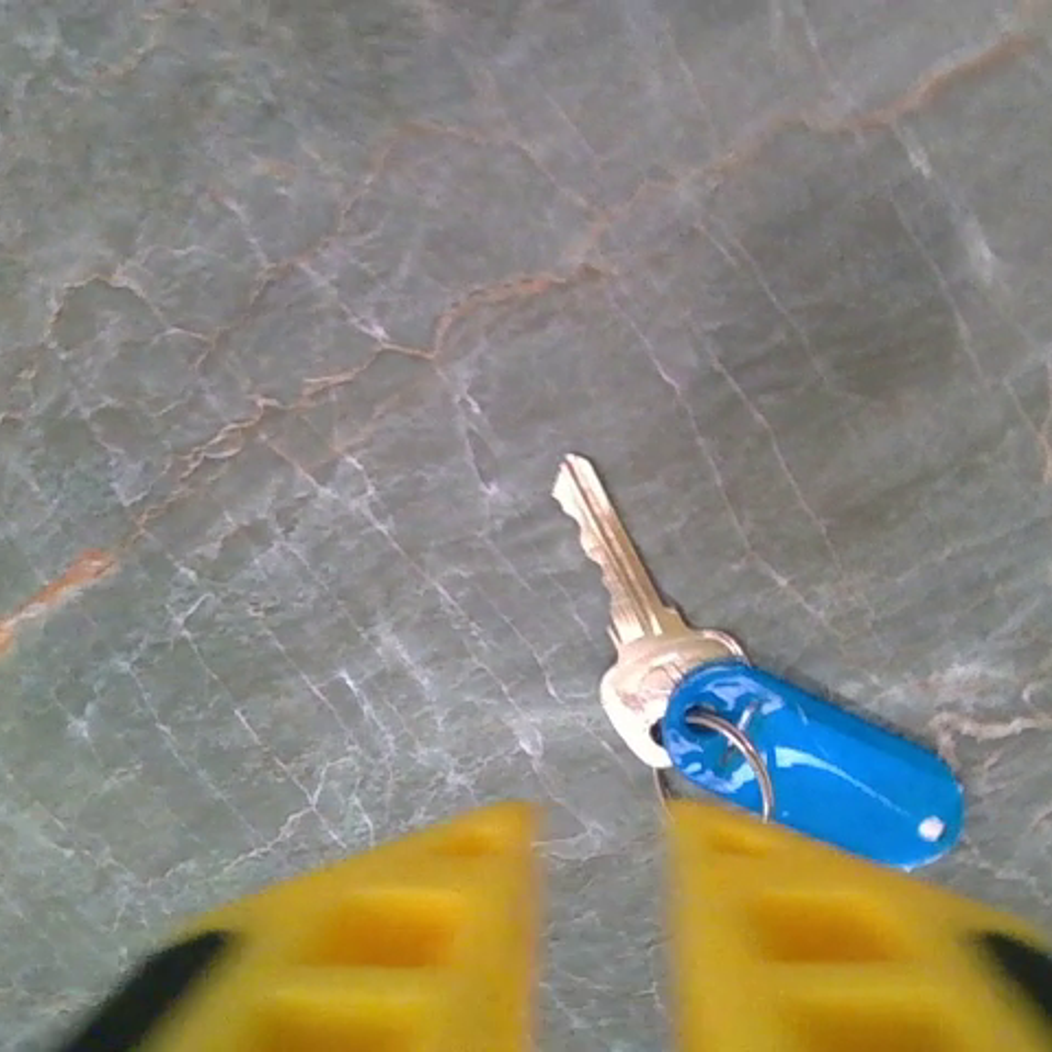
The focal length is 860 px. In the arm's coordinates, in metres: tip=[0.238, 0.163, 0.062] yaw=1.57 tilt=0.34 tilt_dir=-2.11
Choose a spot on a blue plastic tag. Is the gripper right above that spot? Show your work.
Blue plastic tag: at (829, 765)
Spot straight below the gripper: (689, 661)
Gap right in the image ≈ 0.023 m
Gap up in the image ≈ -0.014 m
Image right, in the arm's axes = (cos(yaw), sin(yaw)) = (cos(1.57), sin(1.57)) = (0.001, 1.000)
Image up, in the arm's axes = (-sin(yaw), cos(yaw)) = (-1.000, 0.001)
Move = gap right × image right + gap up × image up = 0.023 × (0.001, 1.000) + (-0.014) × (-1.000, 0.001) = (0.014, 0.023) m
Target = tip + move = (0.238, 0.163) + (0.014, 0.023) = (0.252, 0.186) m
Length of the move = √(0.014² + 0.023²) = 0.027 m
Lined up (within 0.02 m)? 0.027 ≥ 0.02, so no
